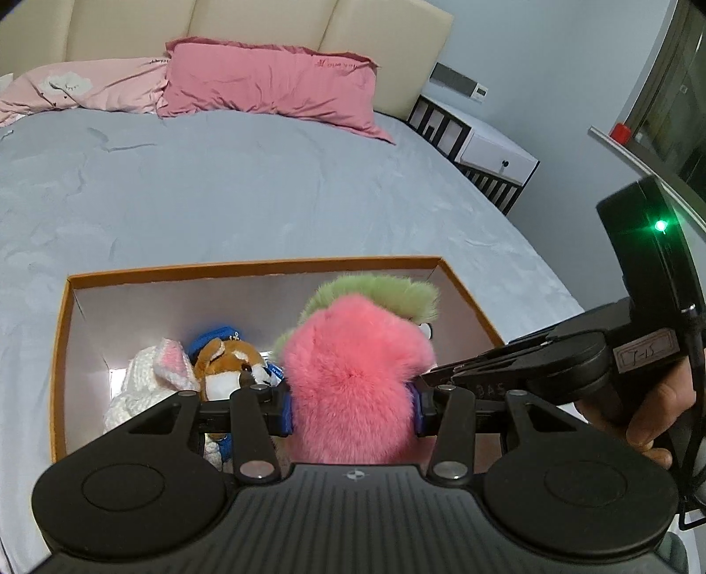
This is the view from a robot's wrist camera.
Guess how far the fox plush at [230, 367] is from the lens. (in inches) 8.2 inches
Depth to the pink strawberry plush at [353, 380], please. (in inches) 4.3 inches
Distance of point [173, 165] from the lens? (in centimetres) 47.6 centimetres
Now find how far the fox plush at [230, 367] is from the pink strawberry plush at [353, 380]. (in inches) 5.1 inches
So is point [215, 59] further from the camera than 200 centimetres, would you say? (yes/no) No
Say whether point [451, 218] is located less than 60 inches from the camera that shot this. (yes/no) Yes
